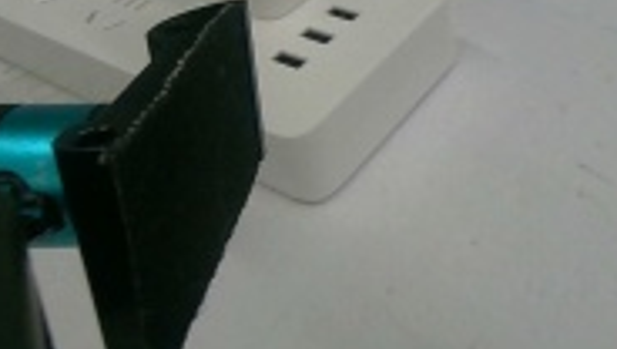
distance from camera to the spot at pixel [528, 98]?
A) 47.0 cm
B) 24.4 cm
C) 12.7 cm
B
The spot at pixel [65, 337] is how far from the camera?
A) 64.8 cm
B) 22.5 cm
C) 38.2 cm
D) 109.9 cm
B
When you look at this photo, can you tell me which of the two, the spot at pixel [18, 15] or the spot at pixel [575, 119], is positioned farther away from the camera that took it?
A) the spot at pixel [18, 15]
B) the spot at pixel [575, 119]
A
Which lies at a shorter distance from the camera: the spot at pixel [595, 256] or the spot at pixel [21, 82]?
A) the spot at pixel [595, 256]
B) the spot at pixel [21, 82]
A
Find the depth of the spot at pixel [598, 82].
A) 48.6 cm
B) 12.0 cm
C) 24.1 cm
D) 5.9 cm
C
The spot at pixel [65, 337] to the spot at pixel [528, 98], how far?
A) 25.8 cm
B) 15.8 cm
B
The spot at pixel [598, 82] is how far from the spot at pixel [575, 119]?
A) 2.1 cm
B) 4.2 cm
A
